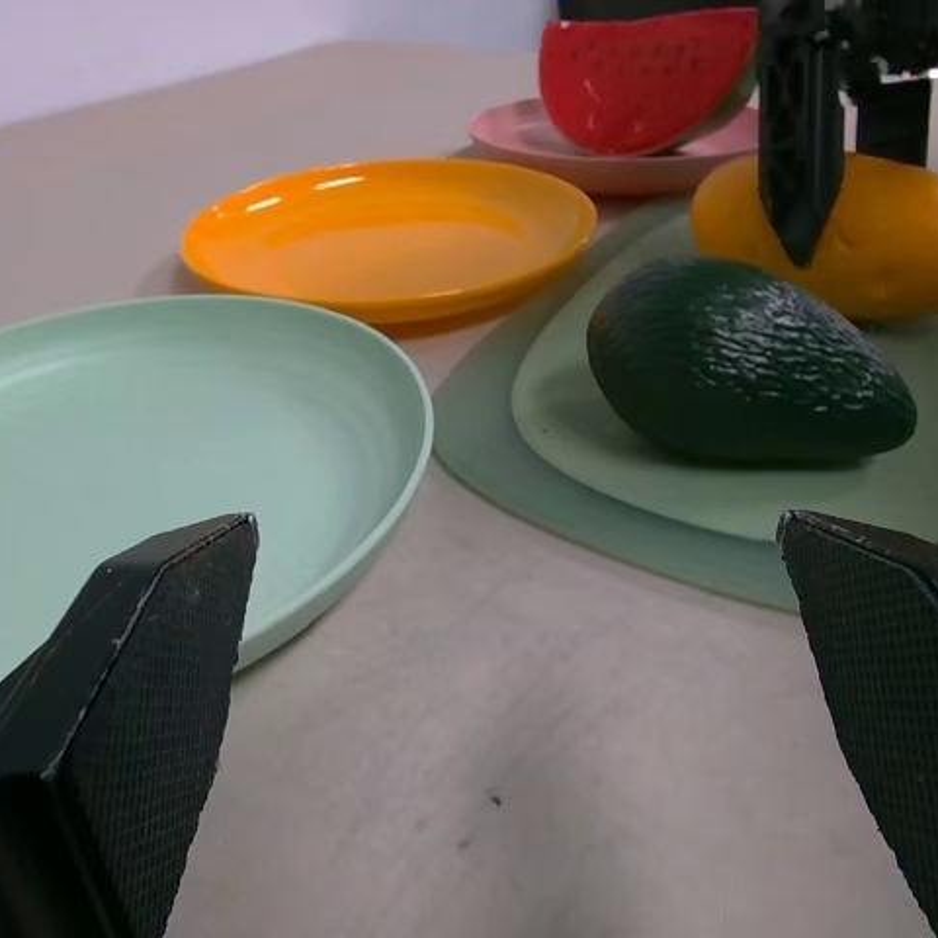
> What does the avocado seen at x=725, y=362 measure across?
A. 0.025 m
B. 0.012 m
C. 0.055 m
C
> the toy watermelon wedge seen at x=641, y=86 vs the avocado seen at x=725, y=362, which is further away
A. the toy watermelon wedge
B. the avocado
A
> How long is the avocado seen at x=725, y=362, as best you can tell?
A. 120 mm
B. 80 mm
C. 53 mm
B
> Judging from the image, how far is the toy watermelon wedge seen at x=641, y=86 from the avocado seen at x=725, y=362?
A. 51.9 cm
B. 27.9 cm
B
